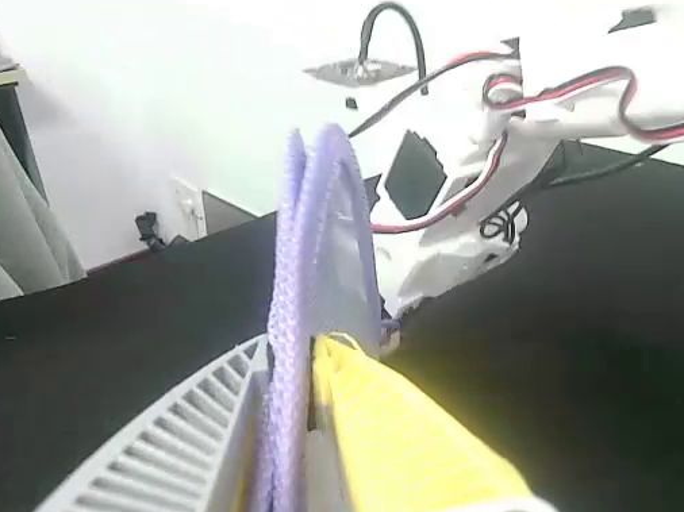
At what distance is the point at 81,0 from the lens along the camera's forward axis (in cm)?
172.0

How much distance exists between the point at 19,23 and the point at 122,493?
2.028m

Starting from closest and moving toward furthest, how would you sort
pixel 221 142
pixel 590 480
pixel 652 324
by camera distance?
pixel 590 480 < pixel 652 324 < pixel 221 142

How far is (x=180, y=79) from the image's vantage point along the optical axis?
60.40 inches

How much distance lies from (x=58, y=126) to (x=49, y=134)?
0.041 metres

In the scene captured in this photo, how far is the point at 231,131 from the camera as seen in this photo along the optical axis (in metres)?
1.467

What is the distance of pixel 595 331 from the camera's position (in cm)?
49.1

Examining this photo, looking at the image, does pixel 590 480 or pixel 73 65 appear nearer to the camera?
pixel 590 480

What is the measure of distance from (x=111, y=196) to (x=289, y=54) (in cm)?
102.6

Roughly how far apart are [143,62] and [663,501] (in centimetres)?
160.9

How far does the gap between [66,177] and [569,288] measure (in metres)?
1.783

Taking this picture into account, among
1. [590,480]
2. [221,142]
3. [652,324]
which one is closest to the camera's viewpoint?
[590,480]

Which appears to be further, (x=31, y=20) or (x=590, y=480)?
(x=31, y=20)

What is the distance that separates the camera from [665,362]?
1.469 feet

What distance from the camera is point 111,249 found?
6.754ft

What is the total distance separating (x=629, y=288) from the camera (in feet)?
1.815

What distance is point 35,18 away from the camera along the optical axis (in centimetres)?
175.3

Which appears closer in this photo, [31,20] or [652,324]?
[652,324]

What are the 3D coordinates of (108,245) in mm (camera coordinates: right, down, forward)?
(-775, -37, 2054)

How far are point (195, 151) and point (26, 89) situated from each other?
63.6 centimetres

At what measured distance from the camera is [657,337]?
479 mm

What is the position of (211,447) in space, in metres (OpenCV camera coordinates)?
(-0.019, 0.028, 0.091)

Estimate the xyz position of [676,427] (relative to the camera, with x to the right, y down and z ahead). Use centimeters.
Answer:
(20.6, 10.6, 38.4)
